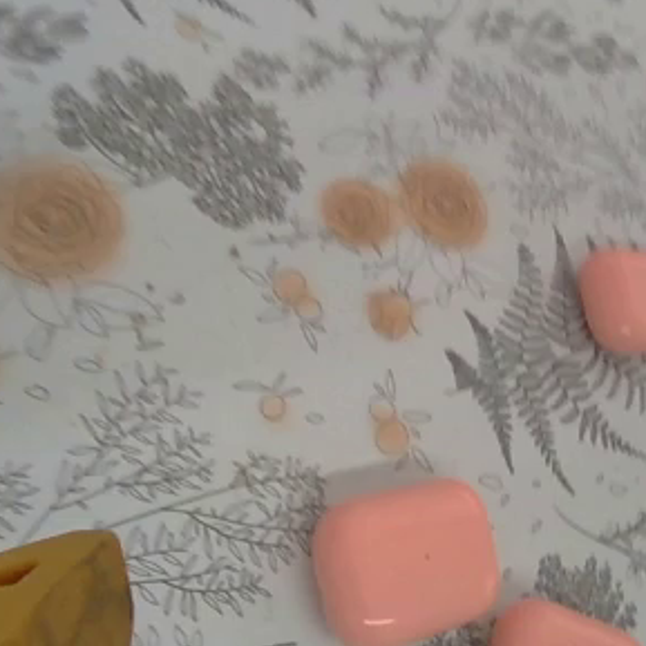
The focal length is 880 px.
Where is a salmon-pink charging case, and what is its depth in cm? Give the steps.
Location: (640, 298)
Opposite edges: (641, 253), (641, 352)
Size in the image = 352 − 253 = 99 px
True size ≈ 4.1 cm
Depth = focal length × true size ÷ size in the image = 880 × 4.1 ÷ 99 = 36.4 cm
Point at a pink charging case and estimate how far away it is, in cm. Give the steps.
Location: (405, 562)
Opposite edges: (318, 587), (492, 546)
Size in the image = √((492 − 318)² + (587 − 546)²) = 179 px
True size ≈ 5.6 cm
Depth = focal length × true size ÷ size in the image = 880 × 5.6 ÷ 179 = 27.5 cm
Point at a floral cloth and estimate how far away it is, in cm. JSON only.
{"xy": [202, 74], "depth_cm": 31.4}
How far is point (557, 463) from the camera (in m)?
0.33
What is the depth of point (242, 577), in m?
0.25
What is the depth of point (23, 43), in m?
0.28
